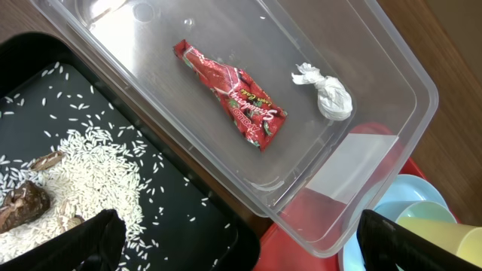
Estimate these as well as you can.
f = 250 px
Give the distance from the end effector fingertips to the white tissue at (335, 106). Measure in inches. Reply in plain English.
From the end effector fingertips to the white tissue it is 9 inches.
Tell me which way, left or right, the TCP should go for the light-blue plate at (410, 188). Reply in plain English.
Relative to the end effector, the light-blue plate falls on the right.
need to line the fingers up with the red snack wrapper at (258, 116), which way, left or right? Reply in plain English.
Aligning the TCP with the red snack wrapper requires a shift to the right.
find the forward offset of the light-blue plate from the fingertips along the tool axis
Measure in inches. Reply in plain English.
Along the gripper's pointing direction, the light-blue plate lies ahead of the fingertips by 8 inches.
How far from the camera would you say the red snack wrapper is (inches)? Reply in plain English.
Seen from the camera, the red snack wrapper lies at a depth of 10 inches.
